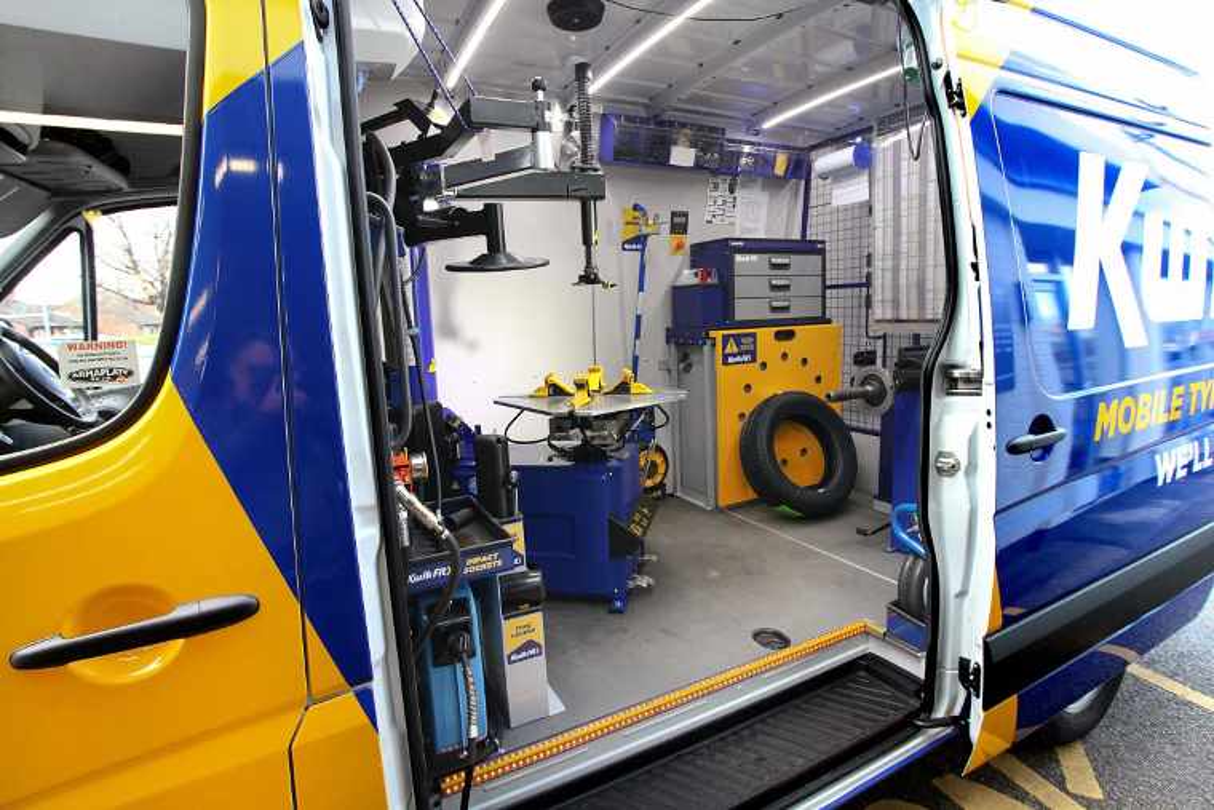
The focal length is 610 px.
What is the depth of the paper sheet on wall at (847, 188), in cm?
389.1
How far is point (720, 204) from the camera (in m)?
4.863
